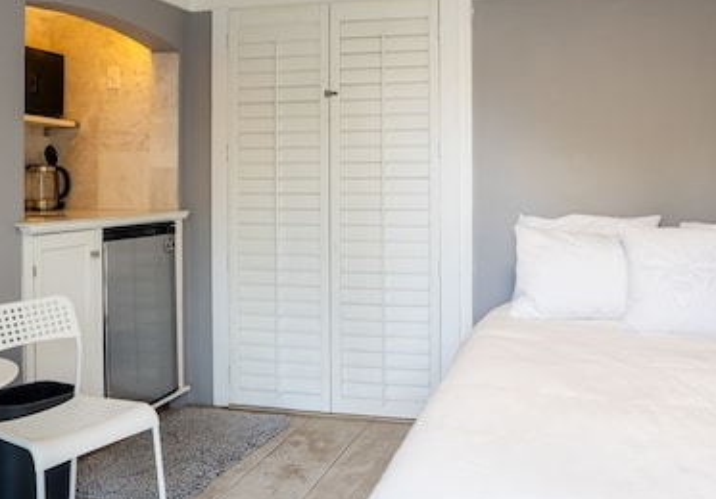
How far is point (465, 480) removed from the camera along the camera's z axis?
1.31 meters

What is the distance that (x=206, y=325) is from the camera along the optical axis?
3.85 meters

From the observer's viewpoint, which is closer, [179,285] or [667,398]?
[667,398]

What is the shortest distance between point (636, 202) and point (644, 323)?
3.09 ft

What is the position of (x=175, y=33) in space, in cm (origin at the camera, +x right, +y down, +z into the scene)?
(-95, -112, 367)

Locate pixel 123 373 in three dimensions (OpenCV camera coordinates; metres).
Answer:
(-1.07, 0.56, 3.27)

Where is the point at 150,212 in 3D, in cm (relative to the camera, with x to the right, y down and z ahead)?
(-109, -20, 375)

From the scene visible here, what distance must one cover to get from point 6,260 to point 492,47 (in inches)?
92.6

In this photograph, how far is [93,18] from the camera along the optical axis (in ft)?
10.3

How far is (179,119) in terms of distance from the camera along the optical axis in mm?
3755

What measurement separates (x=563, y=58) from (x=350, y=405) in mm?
2020

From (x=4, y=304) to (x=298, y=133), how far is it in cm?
169

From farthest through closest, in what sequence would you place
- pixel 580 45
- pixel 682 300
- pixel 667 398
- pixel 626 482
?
1. pixel 580 45
2. pixel 682 300
3. pixel 667 398
4. pixel 626 482

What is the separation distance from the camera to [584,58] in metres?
3.36

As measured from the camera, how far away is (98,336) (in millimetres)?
3096

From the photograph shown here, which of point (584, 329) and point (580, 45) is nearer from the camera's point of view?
point (584, 329)

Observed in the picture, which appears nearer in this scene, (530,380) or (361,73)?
(530,380)

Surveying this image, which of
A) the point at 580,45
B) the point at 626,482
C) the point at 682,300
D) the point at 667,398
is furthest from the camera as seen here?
the point at 580,45

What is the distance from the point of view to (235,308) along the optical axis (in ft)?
12.5

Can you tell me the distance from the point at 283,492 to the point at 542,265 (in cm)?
134

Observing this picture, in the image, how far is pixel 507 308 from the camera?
3076 millimetres

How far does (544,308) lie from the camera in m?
2.81

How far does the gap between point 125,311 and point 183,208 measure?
74 cm
